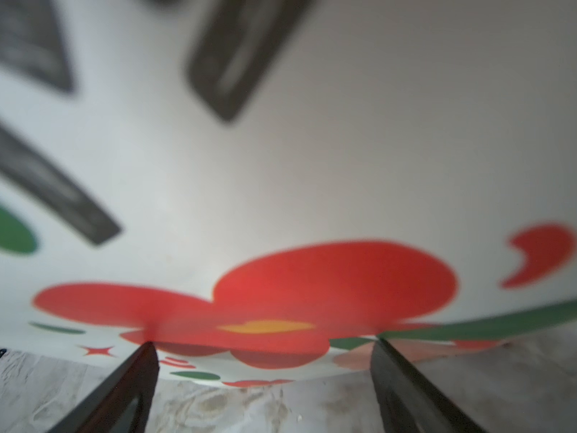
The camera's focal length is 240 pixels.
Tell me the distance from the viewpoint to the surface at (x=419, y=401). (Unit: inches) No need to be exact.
Roughly 3 inches
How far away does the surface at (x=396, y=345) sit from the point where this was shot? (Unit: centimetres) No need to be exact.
Roughly 11 centimetres
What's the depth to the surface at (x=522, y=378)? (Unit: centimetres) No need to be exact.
Roughly 14 centimetres
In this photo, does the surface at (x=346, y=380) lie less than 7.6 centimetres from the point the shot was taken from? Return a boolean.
False
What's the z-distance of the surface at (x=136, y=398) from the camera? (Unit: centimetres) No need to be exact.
Roughly 7 centimetres
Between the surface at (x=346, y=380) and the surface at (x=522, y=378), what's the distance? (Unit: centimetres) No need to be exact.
Roughly 9 centimetres
